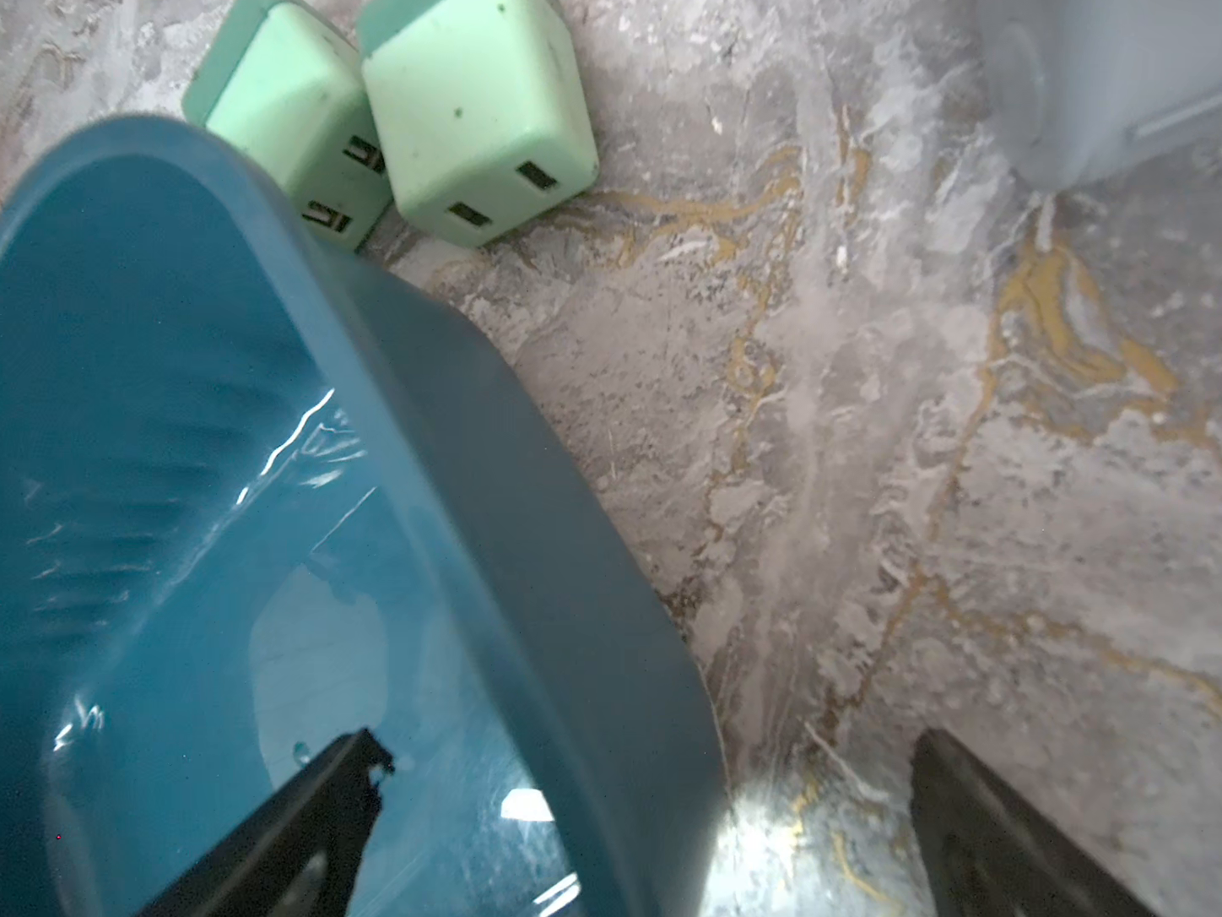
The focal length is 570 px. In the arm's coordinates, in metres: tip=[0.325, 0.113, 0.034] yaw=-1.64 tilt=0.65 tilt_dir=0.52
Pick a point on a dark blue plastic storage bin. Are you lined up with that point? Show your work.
Dark blue plastic storage bin: pixel (236, 520)
Where the gripper would land if lowered straight down: (695, 721)
Gap right in the picture ≈ -0.143 m
Gap up in the picture ≈ 0.034 m
Picture right, in the arm's axes = (cos(yaw), sin(yaw)) = (cos(-1.64), sin(-1.64)) = (-0.069, -0.998)
Picture up, in the arm's axes = (-sin(yaw), cos(yaw)) = (0.998, -0.069)
Move = gap right × picture right + gap up × picture up = -0.143 × (-0.069, -0.998) + 0.034 × (0.998, -0.069) = (0.044, 0.140) m
New position = tip + move = (0.325, 0.113) + (0.044, 0.140) = (0.369, 0.253) m
Distance to move = √(0.044² + 0.140²) = 0.147 m
Lined up (within 0.02 m)? 0.147 ≥ 0.02, so no
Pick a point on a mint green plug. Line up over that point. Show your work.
Mint green plug: pixel (276, 94)
Where the gripper would land if lowered straight down: (695, 721)
Gap right in the picture ≈ -0.091 m
Gap up in the picture ≈ 0.127 m
Picture right, in the arm's axes = (cos(yaw), sin(yaw)) = (cos(-1.64), sin(-1.64)) = (-0.069, -0.998)
Picture up, in the arm's axes = (-sin(yaw), cos(yaw)) = (0.998, -0.069)
Move = gap right × picture right + gap up × picture up = -0.091 × (-0.069, -0.998) + 0.127 × (0.998, -0.069) = (0.133, 0.082) m
New position = tip + move = (0.325, 0.113) + (0.133, 0.082) = (0.458, 0.195) m
Distance to move = √(0.133² + 0.082²) = 0.156 m
Lined up already (within 0.02 m)? 0.156 ≥ 0.02, so no
